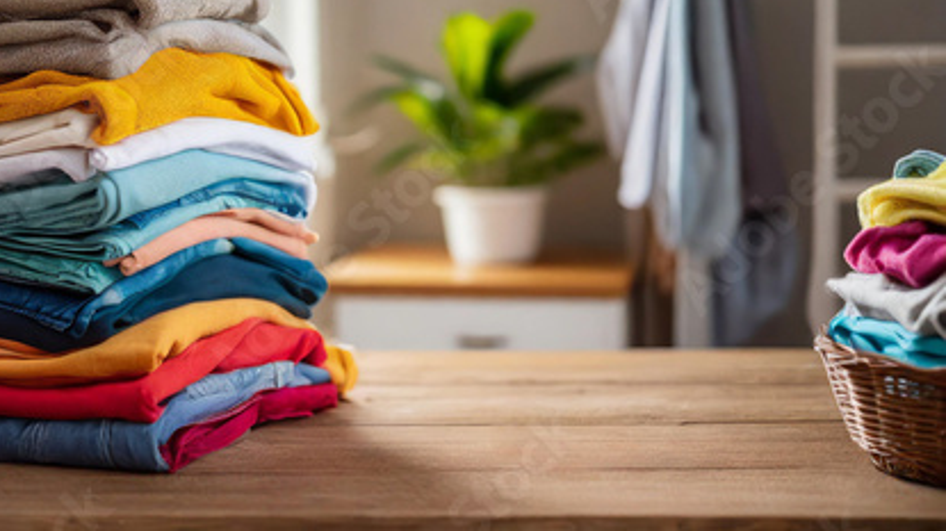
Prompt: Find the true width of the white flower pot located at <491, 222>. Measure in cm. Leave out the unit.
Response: 14.5

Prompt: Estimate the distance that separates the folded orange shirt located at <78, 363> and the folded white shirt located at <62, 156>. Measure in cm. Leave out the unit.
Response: 13.7

